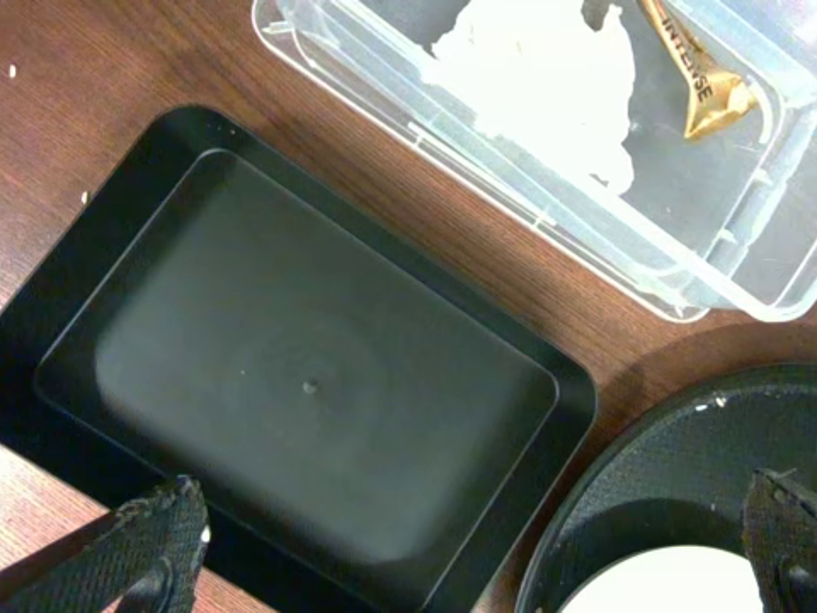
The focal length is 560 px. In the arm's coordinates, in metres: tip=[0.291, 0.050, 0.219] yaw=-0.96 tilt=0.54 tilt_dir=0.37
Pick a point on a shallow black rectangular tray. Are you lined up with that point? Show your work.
Shallow black rectangular tray: pixel (234, 343)
Where the gripper would land: (421, 391)
Gap right in the picture ≈ -0.104 m
Gap up in the picture ≈ 0.026 m
Picture right, in the arm's axes = (cos(yaw), sin(yaw)) = (cos(-0.96), sin(-0.96)) = (0.574, -0.819)
Picture up, in the arm's axes = (-sin(yaw), cos(yaw)) = (0.819, 0.574)
Move = gap right × picture right + gap up × picture up = -0.104 × (0.574, -0.819) + 0.026 × (0.819, 0.574) = (-0.038, 0.100) m
New position = tip + move = (0.291, 0.050) + (-0.038, 0.100) = (0.253, 0.150) m
Length of the move = √((-0.038)² + 0.100²) = 0.107 m
Lined up (within 0.02 m)? 0.107 ≥ 0.02, so no
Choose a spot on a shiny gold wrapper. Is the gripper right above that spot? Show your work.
Shiny gold wrapper: pixel (722, 96)
Where the gripper would land: (421, 391)
Gap right in the picture ≈ 0.173 m
Gap up in the picture ≈ 0.176 m
Picture right, in the arm's axes = (cos(yaw), sin(yaw)) = (cos(-0.96), sin(-0.96)) = (0.574, -0.819)
Picture up, in the arm's axes = (-sin(yaw), cos(yaw)) = (0.819, 0.574)
Move = gap right × picture right + gap up × picture up = 0.173 × (0.574, -0.819) + 0.176 × (0.819, 0.574) = (0.243, -0.041) m
New position = tip + move = (0.291, 0.050) + (0.243, -0.041) = (0.534, 0.009) m
Length of the move = √(0.243² + (-0.041)²) = 0.246 m
Lined up (within 0.02 m)? 0.246 ≥ 0.02, so no
